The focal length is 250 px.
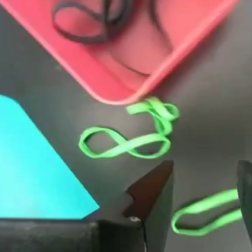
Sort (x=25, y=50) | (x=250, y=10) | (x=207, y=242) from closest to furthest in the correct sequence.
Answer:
1. (x=250, y=10)
2. (x=207, y=242)
3. (x=25, y=50)

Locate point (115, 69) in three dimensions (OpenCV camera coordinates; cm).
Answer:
(-0.8, -4.7, 21.2)

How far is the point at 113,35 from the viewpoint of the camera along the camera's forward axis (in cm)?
20.9

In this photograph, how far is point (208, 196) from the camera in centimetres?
20.3

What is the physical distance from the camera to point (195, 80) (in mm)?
197

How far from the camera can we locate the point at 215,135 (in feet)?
0.65

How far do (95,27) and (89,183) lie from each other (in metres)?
0.13

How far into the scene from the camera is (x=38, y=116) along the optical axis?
0.765 ft

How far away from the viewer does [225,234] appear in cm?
20.2

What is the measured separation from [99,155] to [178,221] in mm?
90

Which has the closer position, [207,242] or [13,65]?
[207,242]

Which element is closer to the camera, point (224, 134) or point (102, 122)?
point (224, 134)

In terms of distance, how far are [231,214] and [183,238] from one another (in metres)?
0.05

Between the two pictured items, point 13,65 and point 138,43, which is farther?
point 13,65

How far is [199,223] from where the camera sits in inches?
8.15

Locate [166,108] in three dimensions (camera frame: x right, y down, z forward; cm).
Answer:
(3.4, -1.5, 20.3)

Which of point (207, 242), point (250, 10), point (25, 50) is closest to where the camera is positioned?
point (250, 10)

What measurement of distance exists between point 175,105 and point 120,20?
81 mm

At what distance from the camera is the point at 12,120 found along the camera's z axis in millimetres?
228

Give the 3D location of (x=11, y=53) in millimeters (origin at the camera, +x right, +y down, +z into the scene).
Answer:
(-95, -62, 233)

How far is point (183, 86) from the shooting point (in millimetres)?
200

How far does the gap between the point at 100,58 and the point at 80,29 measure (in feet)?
0.10
